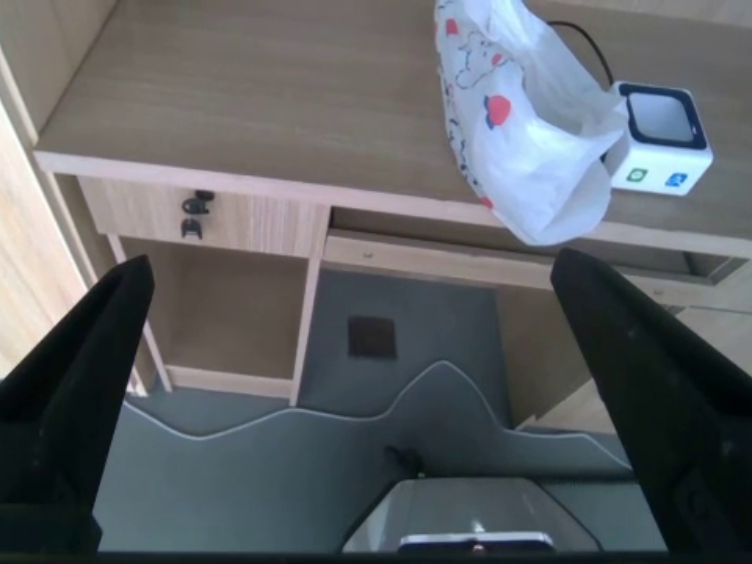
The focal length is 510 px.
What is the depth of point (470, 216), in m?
0.53
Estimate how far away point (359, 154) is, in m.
0.55
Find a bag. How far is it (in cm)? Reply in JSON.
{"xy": [533, 118], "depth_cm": 41.0}
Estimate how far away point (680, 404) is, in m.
0.08
